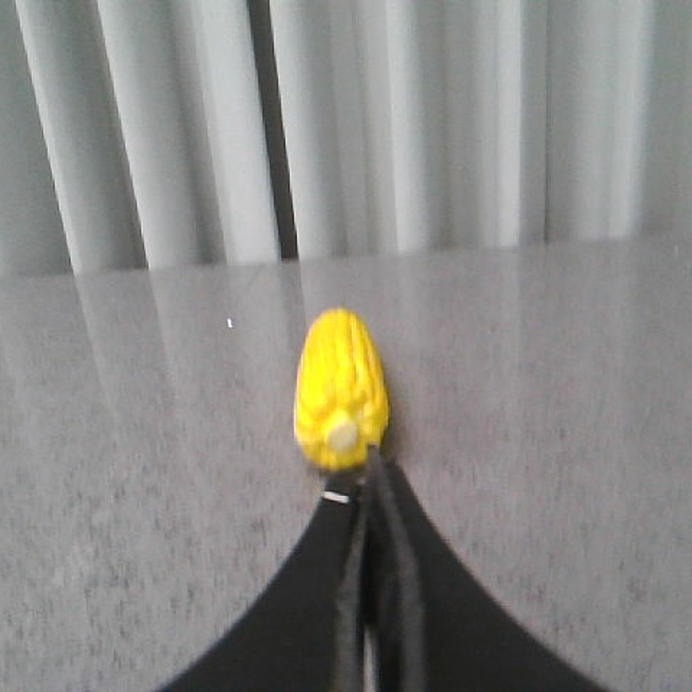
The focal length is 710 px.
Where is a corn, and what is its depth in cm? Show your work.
Pixel: (342, 404)
Opposite edges: (296, 389), (385, 389)
Span in pixels = 385 − 296 = 89 px
Actual span ≈ 4.7 cm
Depth = focal length × actual span / span in pixels = 710 × 4.7 / 89 = 37.5 cm
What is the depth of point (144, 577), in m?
0.299
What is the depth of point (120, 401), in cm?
46.9
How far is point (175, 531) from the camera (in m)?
0.327
